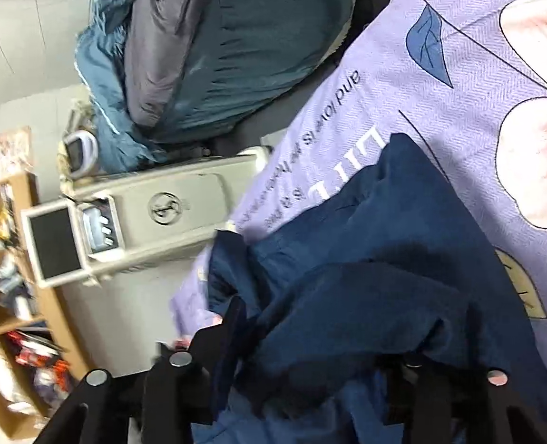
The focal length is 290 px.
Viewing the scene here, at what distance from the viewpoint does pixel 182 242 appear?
4.256 ft

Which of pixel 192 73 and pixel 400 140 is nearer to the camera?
pixel 400 140

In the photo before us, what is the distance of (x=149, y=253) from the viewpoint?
1231 mm

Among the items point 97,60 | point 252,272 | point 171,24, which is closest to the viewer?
point 252,272

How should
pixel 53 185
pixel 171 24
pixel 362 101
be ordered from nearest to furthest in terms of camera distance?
pixel 362 101, pixel 171 24, pixel 53 185

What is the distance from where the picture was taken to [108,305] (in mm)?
1598

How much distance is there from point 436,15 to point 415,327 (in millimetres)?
191

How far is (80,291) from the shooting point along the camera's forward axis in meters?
1.505

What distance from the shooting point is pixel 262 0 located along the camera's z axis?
45.3 cm

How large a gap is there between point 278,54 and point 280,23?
187 mm

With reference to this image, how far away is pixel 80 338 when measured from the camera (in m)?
1.397

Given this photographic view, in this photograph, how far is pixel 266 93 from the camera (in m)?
1.109

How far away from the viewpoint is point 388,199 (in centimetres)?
15.8

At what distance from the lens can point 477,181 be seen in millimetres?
147

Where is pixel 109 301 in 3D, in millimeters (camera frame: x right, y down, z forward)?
(-1051, 488, 1604)

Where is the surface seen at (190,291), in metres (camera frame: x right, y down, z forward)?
(-0.243, 0.200, 0.811)

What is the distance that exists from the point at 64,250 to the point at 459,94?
1.517 metres

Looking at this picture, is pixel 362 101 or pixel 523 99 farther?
pixel 362 101

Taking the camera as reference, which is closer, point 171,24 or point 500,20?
point 500,20

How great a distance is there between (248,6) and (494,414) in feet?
2.106

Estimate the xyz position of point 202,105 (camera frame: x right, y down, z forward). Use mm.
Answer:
(-290, -470, 1100)

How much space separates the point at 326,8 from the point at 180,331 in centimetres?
120.6

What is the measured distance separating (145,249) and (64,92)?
177.5 cm
